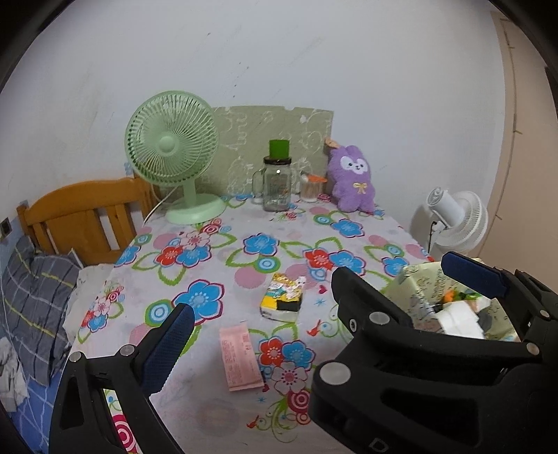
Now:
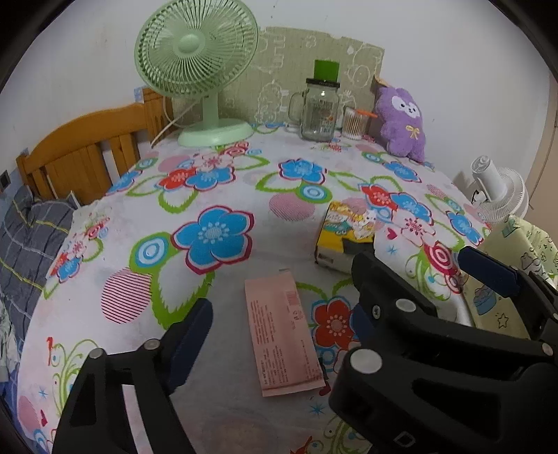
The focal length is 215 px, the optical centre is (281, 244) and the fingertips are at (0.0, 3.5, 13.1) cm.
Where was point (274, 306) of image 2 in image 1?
[235, 342]
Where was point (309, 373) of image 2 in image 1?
[254, 378]
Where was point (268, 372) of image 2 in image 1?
[232, 378]
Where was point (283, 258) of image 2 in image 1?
[242, 314]
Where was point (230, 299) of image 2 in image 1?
[210, 340]
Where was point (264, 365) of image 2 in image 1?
[229, 374]
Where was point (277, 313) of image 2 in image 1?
[236, 347]
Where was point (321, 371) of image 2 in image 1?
[261, 377]
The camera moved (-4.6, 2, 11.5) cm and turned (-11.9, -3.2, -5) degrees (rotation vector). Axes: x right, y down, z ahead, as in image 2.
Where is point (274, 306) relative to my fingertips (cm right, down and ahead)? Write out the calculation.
Match in image 1: (235, 342)
Lens distortion: too large to triangulate
Depth by eye ≈ 14.8 cm
Right of the camera = (x - centre x) * depth / focal length = (274 - 281) * 14.8 / 215 = -0.5 cm
Down from the camera = (y - centre y) * depth / focal length = (306 - 244) * 14.8 / 215 = 4.3 cm
From the fingertips = (right, down, depth) - fingertips = (-0.5, 4.3, 14.8) - (0.0, 3.5, 13.1) = (-0.5, 0.8, 1.7) cm
Between the fingers? maybe
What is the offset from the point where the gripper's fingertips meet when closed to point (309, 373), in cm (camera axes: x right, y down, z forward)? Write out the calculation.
Match in image 1: (254, 378)
Lens distortion: too large to triangulate
Depth by eye ≈ 11.5 cm
Right of the camera ≈ 1.8 cm
Down from the camera ≈ 8.0 cm
From the fingertips = (right, down, depth) - fingertips = (1.8, 8.0, 11.5) - (0.0, 3.5, 13.1) = (1.8, 4.5, -1.6) cm
Between the fingers? no
